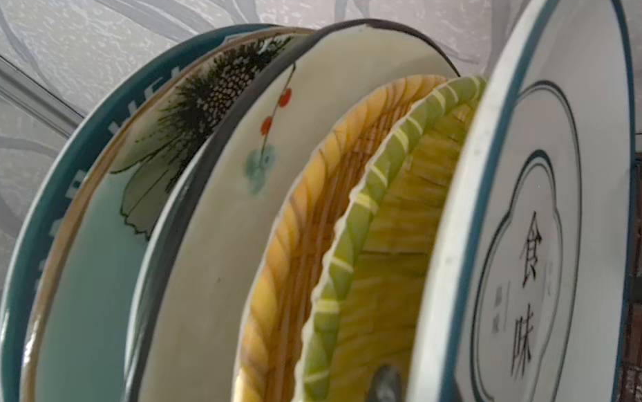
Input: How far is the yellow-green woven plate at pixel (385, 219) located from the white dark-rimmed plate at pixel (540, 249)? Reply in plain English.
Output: Measured in 3D, the distance from the yellow-green woven plate at pixel (385, 219) to the white dark-rimmed plate at pixel (540, 249) is 68 mm.
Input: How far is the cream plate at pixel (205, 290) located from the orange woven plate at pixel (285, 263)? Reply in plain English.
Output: Measured in 3D, the distance from the cream plate at pixel (205, 290) to the orange woven plate at pixel (285, 263) is 19 mm.
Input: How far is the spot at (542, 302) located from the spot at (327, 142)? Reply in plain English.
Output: Measured in 3D, the distance from the spot at (542, 302) to the spot at (327, 142) is 96 mm.
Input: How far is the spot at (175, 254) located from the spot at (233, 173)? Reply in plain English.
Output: Measured in 3D, the distance from the spot at (175, 254) to the spot at (233, 173) is 22 mm.
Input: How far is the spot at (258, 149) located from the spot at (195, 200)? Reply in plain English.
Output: Measured in 3D, the distance from the spot at (258, 149) to the spot at (195, 200) is 20 mm.
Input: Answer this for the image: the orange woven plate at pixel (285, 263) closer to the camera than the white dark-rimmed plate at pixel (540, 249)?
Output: Yes.
